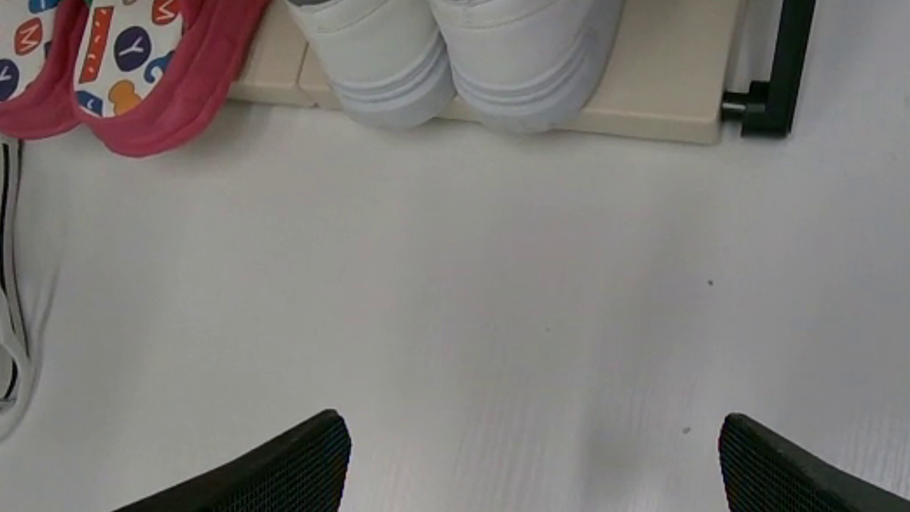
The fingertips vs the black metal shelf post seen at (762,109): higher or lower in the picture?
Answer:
lower
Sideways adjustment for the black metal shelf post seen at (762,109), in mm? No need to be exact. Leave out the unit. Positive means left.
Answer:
-101
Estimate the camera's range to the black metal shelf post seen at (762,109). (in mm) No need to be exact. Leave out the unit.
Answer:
305
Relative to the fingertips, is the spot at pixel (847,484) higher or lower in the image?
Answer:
lower
